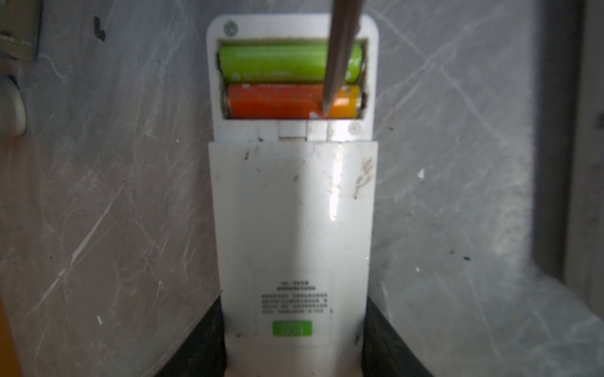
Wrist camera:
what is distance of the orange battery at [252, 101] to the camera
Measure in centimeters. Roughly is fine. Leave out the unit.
7

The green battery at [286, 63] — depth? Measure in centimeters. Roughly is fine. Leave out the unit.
7

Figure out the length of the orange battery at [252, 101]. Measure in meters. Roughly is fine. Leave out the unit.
0.04

